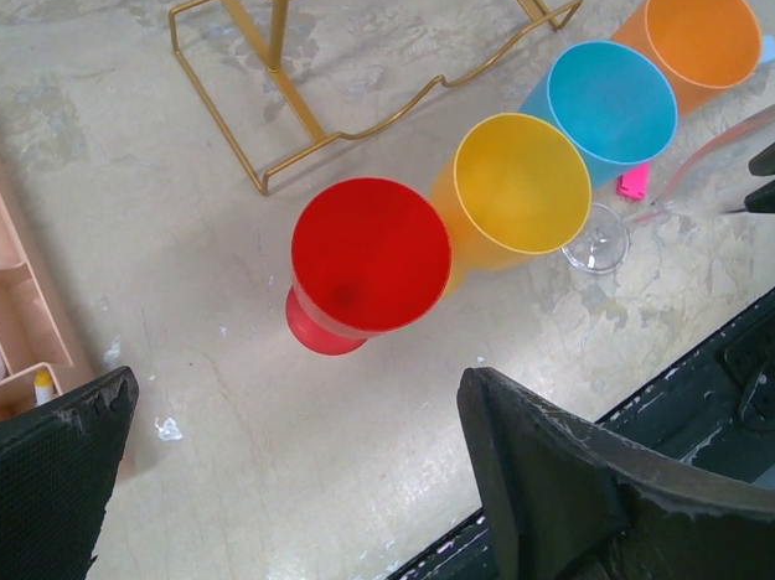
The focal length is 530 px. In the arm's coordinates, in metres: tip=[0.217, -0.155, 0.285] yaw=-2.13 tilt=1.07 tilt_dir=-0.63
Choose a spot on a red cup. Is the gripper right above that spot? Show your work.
Red cup: pixel (370, 257)
Going straight down, the gripper lands at: (277, 402)
Error right in the image ≈ 0.054 m
Error up in the image ≈ 0.091 m
Image right, in the arm's axes = (cos(yaw), sin(yaw)) = (cos(-2.13), sin(-2.13)) = (-0.531, -0.848)
Image up, in the arm's axes = (-sin(yaw), cos(yaw)) = (0.848, -0.531)
Move = error right · image right + error up · image up = 0.054 · (-0.531, -0.848) + 0.091 · (0.848, -0.531) = (0.048, -0.094) m
New position = tip + move = (0.217, -0.155) + (0.048, -0.094) = (0.265, -0.249) m
Distance to move = √(0.048² + (-0.094)²) = 0.106 m
Lined up (within 0.02 m)? 0.106 ≥ 0.02, so no
